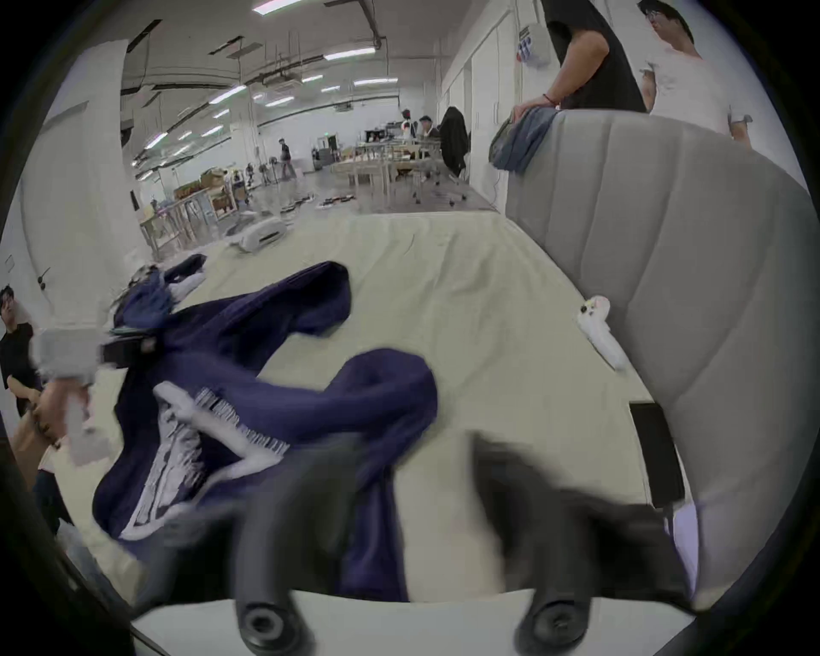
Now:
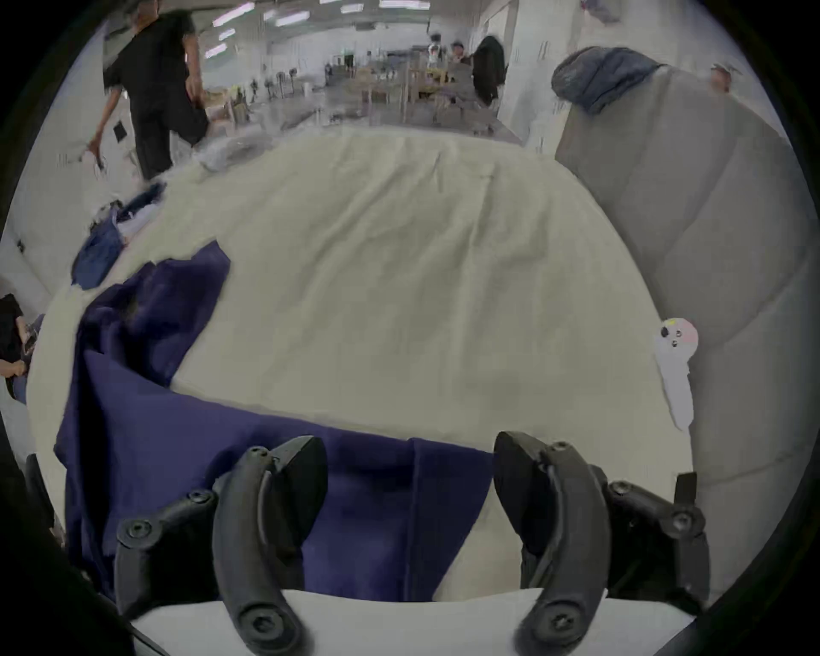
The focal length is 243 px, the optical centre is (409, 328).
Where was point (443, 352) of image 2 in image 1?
[419, 339]
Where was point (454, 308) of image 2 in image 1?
[425, 319]
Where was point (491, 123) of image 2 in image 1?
[464, 191]
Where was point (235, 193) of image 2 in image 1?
[271, 267]
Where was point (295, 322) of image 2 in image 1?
[334, 334]
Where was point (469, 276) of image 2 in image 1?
[433, 302]
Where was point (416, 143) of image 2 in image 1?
[398, 224]
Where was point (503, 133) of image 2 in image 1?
[474, 198]
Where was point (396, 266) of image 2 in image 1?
[390, 303]
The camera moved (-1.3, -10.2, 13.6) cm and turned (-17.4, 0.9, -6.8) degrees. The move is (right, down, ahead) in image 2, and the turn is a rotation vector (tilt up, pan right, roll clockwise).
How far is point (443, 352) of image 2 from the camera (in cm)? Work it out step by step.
Match in image 1: (419, 339)
Lens distortion: small
Corrected for the turn = (419, 339) rotated by (17.4, -0.9, 6.8) degrees = (419, 265)
Disparity in y = 265 - 352 = -87 px
Pixels from centre = 265 - 328 = -63 px
Depth = (focal length * move down - pixels from centre * move ahead) / disparity = (243 * (-10.2) - (-63) * 13.6) / (-87) = (-2478.6 - (-856.8)) / (-87) = -1621.8 / (-87) = 18.6 cm
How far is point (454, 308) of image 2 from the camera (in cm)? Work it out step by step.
Match in image 1: (425, 319)
Lens distortion: small
Corrected for the turn = (425, 319) rotated by (17.4, -0.9, 6.8) degrees = (428, 244)
Disparity in y = 244 - 308 = -64 px
Pixels from centre = 244 - 328 = -84 px
Depth = (focal length * move down - pixels from centre * move ahead) / disparity = (243 * (-10.2) - (-84) * 13.6) / (-64) = (-2478.6 - (-1142.4)) / (-64) = -1336.2 / (-64) = 20.9 cm
